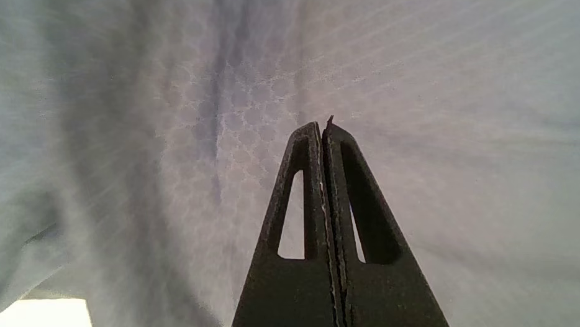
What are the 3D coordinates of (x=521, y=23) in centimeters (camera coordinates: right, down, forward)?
(10.7, -6.4, 18.3)

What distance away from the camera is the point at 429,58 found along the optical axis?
18.5 cm

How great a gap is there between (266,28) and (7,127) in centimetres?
10.1

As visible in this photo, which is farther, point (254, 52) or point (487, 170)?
point (487, 170)

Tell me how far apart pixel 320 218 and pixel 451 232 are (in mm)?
151

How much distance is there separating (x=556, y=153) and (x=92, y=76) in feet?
0.722

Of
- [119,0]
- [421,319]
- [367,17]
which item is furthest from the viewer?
[367,17]

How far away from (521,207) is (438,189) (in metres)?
0.053

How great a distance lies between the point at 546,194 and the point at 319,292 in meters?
0.195

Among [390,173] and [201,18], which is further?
[390,173]

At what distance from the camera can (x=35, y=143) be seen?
14.5cm

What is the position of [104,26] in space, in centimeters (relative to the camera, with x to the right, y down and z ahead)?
(-6.2, -4.6, 13.2)

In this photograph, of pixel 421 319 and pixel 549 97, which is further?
pixel 549 97

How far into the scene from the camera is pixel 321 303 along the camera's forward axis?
0.247ft

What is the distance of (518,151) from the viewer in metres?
0.208

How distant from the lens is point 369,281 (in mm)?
79

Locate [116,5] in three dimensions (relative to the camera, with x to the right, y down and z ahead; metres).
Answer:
(-0.058, -0.053, 0.131)

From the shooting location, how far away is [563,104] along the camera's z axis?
0.198 m

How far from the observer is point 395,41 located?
178 mm

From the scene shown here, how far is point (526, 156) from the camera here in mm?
209

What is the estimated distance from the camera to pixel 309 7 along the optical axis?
0.518 ft

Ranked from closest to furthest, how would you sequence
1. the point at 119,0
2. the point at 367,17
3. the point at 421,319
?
1. the point at 421,319
2. the point at 119,0
3. the point at 367,17
